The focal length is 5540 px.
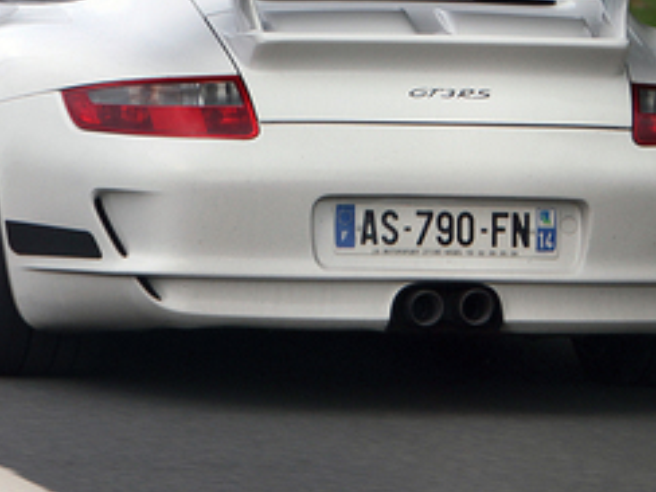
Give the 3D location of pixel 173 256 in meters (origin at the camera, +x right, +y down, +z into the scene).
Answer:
(-0.36, 0.03, 13.07)

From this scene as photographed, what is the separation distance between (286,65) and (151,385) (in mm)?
1532

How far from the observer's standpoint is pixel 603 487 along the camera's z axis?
1249cm

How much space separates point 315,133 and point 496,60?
1.58 feet

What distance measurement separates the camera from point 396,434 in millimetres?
13406

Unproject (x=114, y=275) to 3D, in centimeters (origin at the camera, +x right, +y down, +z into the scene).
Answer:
(-51, 7, 1320)

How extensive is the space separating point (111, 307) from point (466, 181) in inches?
36.5

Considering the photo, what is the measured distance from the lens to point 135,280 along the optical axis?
43.3 feet

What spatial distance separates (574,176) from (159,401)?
1.35m

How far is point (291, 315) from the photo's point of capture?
13.2 metres

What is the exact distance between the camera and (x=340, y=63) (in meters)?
13.1

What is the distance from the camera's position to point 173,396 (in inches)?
553

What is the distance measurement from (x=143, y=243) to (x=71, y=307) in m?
0.41

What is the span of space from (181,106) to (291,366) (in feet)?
6.89

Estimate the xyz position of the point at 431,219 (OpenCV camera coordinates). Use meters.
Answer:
(0.25, -0.06, 13.19)

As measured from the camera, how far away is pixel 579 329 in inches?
528

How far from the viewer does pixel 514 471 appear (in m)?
12.7

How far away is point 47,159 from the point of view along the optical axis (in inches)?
524
